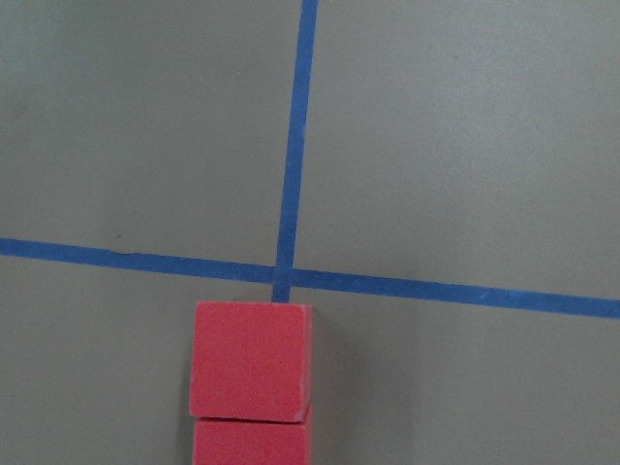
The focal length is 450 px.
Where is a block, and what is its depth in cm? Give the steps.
Position in the image: (250, 360)
Edge pixels: (248, 420), (254, 303)
Size in the image = sqrt((254 - 248)^2 + (420 - 303)^2) = 117 px
True size: about 4.9 cm
Depth = focal length * true size / size in the image = 450 * 4.9 / 117 = 18.8 cm
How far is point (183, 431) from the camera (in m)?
0.24
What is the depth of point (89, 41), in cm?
28.5
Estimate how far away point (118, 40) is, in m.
0.28
